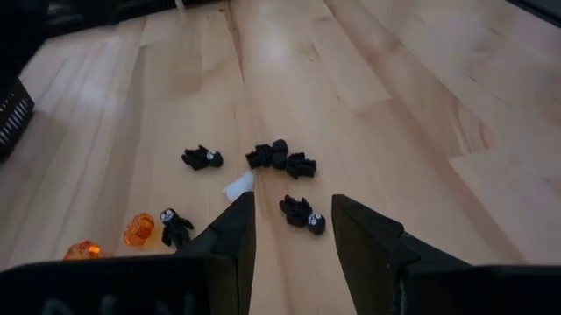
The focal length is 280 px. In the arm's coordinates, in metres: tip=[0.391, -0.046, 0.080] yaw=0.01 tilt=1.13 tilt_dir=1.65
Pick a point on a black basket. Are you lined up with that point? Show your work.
Black basket: at (16, 105)
Going straight down, the gripper lands at: (321, 285)
Error right in the image ≈ -0.304 m
Error up in the image ≈ 0.190 m
Image right, in the arm's axes = (cos(yaw), sin(yaw)) = (cos(0.01), sin(0.01)) = (1.000, 0.010)
Image up, in the arm's axes = (-sin(yaw), cos(yaw)) = (-0.010, 1.000)
Move = error right × image right + error up × image up = -0.304 × (1.000, 0.010) + 0.190 × (-0.010, 1.000) = (-0.306, 0.187) m
Target = tip + move = (0.391, -0.046) + (-0.306, 0.187) = (0.085, 0.141) m
Distance to move = √((-0.306)² + 0.187²) = 0.359 m
Lined up (within 0.02 m)? 0.359 ≥ 0.02, so no
